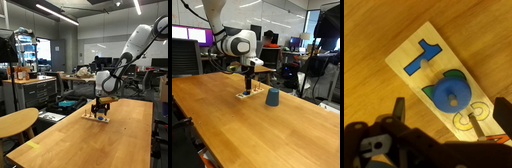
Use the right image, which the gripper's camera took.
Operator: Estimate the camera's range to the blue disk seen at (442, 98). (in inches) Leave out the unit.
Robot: 6.5
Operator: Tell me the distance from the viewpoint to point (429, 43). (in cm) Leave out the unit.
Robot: 15.7
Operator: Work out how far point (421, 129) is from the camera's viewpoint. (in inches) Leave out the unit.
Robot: 7.9
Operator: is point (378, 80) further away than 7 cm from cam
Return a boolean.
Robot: true
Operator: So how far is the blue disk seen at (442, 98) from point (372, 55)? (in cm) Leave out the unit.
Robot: 7.8
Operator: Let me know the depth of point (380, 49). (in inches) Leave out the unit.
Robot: 6.4
